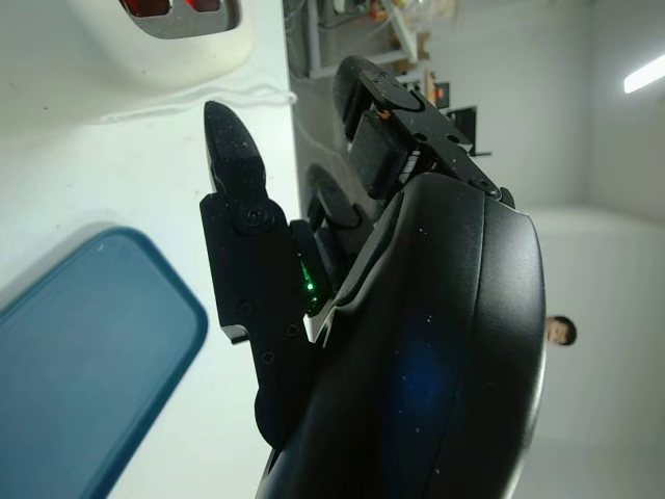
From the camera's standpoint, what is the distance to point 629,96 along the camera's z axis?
252.5cm

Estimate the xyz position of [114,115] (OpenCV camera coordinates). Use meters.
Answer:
(-0.180, -0.112, 0.270)

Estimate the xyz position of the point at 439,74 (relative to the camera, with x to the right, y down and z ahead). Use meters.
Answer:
(1.208, -1.750, 3.210)

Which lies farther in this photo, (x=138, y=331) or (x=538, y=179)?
(x=538, y=179)

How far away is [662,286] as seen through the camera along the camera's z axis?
7.656ft

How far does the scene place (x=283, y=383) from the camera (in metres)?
0.068

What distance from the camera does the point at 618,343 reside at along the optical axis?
2503mm

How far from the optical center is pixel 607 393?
8.487 ft

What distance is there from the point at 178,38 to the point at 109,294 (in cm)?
21.9

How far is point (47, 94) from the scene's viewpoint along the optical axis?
13.3 centimetres

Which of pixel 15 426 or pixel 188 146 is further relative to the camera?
pixel 188 146

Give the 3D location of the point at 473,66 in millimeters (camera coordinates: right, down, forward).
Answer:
(1512, -1777, 3099)

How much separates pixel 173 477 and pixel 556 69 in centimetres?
396.0

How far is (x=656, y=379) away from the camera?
2440 mm

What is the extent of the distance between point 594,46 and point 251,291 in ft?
13.542

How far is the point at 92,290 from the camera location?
0.821 ft

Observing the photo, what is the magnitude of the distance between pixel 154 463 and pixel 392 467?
376 mm

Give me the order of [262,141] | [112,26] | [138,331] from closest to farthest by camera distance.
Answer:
[112,26] < [138,331] < [262,141]

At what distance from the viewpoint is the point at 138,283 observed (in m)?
0.286

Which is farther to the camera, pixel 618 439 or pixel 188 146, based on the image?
pixel 618 439

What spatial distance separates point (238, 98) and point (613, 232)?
10.281ft

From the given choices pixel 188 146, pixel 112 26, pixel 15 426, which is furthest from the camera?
pixel 188 146
